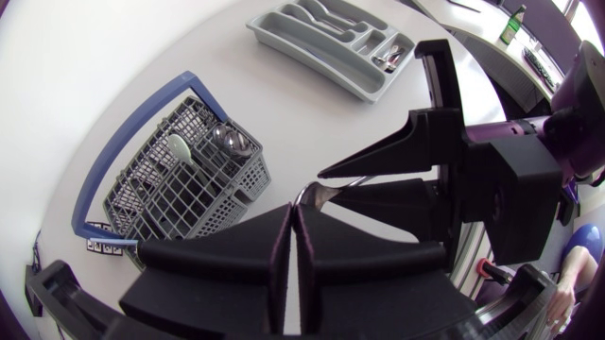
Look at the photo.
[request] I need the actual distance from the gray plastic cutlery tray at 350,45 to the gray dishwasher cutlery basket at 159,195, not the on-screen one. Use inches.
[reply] My estimate is 17.6 inches.
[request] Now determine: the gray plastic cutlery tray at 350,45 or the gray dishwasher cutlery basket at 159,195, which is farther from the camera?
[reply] The gray plastic cutlery tray sits farther back.
